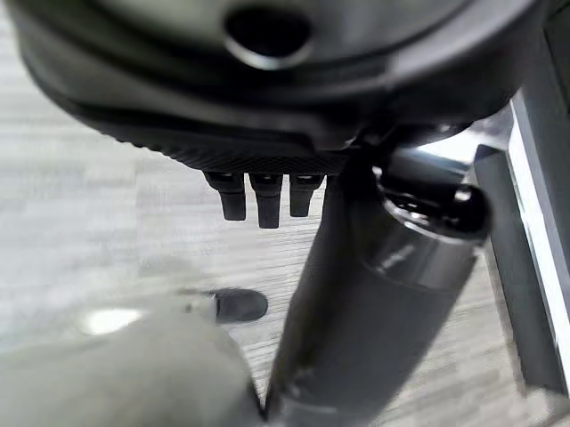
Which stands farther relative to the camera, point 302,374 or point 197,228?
point 197,228

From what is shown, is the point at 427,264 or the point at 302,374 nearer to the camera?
the point at 427,264

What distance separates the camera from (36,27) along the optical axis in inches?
1.72

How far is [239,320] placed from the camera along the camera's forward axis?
0.53m

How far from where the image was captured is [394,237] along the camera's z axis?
63mm

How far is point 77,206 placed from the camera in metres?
0.52

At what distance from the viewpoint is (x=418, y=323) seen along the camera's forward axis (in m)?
0.07

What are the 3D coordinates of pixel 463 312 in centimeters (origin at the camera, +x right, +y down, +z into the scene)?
(46.3, 24.7, 75.1)

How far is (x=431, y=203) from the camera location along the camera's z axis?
0.07 m

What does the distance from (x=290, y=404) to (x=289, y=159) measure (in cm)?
8.9

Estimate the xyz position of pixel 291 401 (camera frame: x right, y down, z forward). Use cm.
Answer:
(-0.2, 6.5, 9.9)

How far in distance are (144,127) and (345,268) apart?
0.06 metres

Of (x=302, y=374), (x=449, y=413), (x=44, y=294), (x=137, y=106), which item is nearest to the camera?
(x=137, y=106)

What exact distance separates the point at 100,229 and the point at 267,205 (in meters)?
0.49

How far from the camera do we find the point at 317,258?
83 millimetres

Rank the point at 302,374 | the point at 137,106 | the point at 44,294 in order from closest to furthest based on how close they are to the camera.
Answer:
the point at 137,106 → the point at 302,374 → the point at 44,294

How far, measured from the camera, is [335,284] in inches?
3.01

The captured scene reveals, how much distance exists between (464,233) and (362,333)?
0.04 metres

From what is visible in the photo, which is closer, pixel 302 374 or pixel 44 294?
pixel 302 374

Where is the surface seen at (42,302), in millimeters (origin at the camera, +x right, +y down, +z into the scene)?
(-458, 141, 479)

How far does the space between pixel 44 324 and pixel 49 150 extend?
323 mm

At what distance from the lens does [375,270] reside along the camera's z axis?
6.8cm

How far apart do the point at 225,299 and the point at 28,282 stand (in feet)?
1.15
